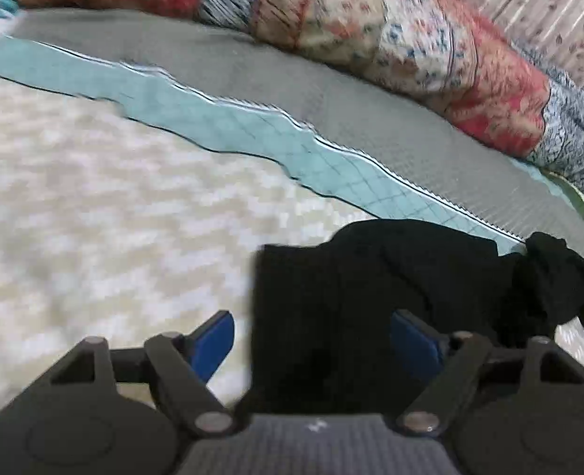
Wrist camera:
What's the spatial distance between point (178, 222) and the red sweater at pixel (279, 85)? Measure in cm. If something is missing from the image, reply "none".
none
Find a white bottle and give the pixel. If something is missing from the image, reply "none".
none
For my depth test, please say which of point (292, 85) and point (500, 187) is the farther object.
point (500, 187)
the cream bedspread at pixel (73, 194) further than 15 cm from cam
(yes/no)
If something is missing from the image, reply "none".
Yes
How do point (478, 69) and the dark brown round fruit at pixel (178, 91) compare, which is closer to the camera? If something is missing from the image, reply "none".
none
